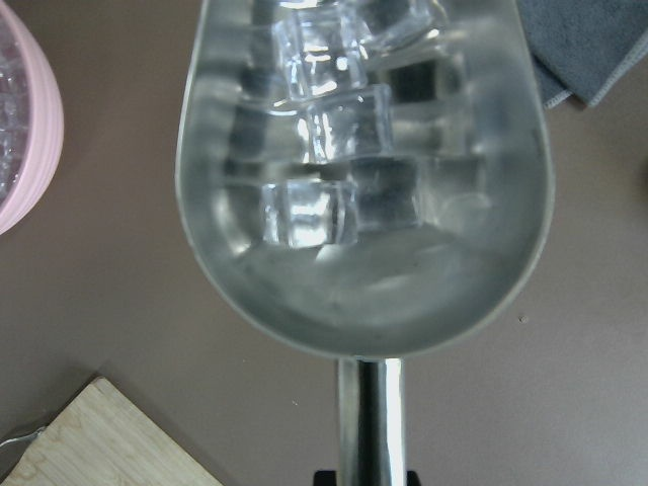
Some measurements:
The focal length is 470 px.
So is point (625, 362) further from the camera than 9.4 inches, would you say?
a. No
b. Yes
b.
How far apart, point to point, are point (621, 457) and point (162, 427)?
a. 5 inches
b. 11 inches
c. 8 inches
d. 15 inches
d.
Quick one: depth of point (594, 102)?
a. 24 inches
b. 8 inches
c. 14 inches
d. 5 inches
c.
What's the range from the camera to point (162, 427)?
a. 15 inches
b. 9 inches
a.
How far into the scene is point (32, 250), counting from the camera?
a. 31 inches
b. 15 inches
b.
